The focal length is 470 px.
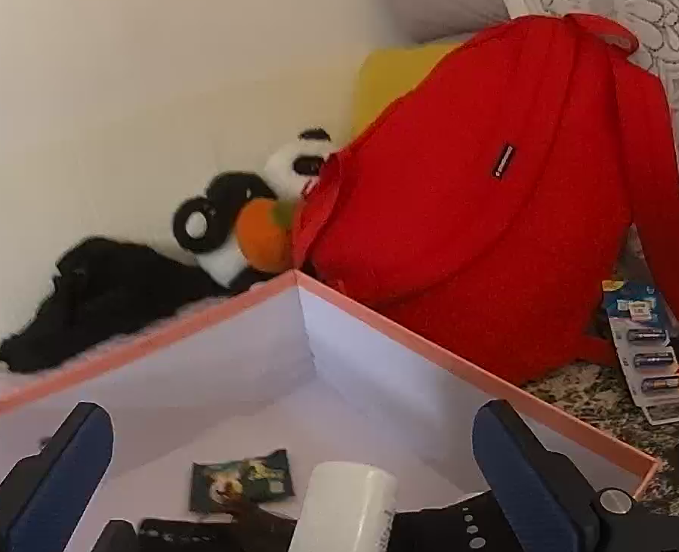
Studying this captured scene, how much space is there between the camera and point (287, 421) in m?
0.44

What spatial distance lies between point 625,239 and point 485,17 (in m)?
0.40

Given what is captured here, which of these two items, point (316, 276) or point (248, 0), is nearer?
point (316, 276)

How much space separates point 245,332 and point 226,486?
144 millimetres

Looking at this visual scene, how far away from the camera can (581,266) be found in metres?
0.44

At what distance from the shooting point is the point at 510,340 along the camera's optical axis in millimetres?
445

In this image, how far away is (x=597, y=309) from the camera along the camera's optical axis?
17.92 inches

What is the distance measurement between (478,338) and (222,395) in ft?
0.85

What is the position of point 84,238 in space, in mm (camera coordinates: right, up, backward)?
(-423, 63, -692)

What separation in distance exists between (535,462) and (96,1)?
81.2 centimetres

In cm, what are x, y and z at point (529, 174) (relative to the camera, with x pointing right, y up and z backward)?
(19.4, 10.2, -43.6)

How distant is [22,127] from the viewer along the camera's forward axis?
0.58 meters

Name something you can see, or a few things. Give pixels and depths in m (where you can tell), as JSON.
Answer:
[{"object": "white pill bottle", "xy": [341, 544]}, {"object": "pink-rimmed box", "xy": [122, 370], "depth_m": 0.357}, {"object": "red backpack", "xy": [485, 219], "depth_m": 0.446}]

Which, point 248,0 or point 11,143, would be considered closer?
point 11,143

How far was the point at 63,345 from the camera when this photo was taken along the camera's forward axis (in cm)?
60.9

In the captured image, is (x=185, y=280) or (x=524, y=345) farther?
(x=185, y=280)

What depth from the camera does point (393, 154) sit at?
0.50m

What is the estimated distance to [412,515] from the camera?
219mm
